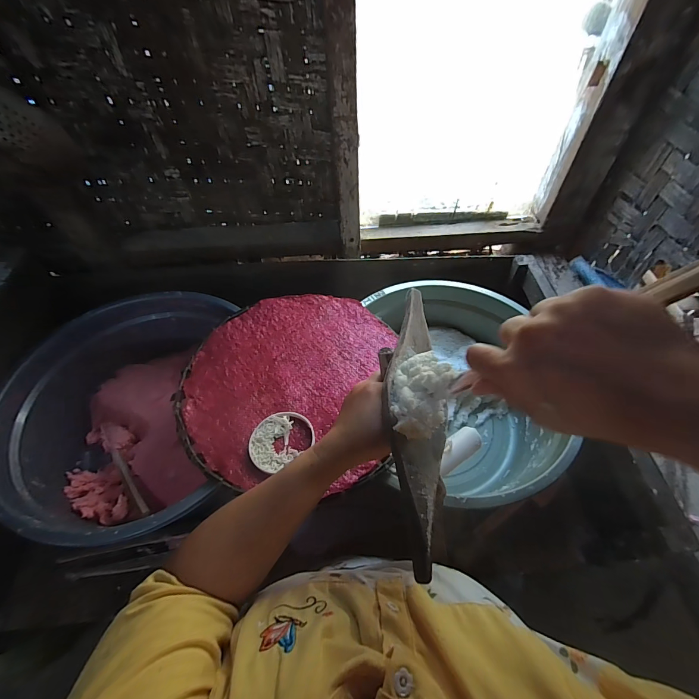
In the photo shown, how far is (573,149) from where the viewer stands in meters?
0.677

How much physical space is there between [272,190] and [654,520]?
867 mm

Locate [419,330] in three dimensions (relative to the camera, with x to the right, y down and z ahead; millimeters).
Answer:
(73, -18, 352)

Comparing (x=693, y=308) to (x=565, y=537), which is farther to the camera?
(x=693, y=308)

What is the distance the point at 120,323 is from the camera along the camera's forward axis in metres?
0.655

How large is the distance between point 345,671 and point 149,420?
569 millimetres

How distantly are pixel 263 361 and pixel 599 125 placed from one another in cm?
73.2

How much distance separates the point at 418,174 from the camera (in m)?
0.888

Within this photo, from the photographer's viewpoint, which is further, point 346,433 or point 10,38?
point 10,38

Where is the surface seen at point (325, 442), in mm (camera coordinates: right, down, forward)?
(-21, 85, 311)

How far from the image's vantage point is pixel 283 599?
0.284 m

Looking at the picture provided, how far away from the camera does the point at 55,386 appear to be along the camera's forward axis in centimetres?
60.9

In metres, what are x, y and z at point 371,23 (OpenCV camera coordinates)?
(0.049, -0.670, 0.743)

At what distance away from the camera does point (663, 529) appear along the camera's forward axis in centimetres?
39.0

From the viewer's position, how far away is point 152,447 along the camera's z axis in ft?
1.952

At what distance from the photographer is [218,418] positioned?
49.9cm

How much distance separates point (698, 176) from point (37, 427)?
1133 mm

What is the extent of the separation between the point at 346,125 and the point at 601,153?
0.507 meters

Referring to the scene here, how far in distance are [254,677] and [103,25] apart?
0.843m

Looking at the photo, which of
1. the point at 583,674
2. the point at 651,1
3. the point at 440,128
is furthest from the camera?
the point at 440,128

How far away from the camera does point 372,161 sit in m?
0.871

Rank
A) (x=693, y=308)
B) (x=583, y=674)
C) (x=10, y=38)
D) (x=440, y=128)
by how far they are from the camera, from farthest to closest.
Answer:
(x=440, y=128) > (x=693, y=308) > (x=10, y=38) > (x=583, y=674)

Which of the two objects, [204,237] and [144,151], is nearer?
[144,151]
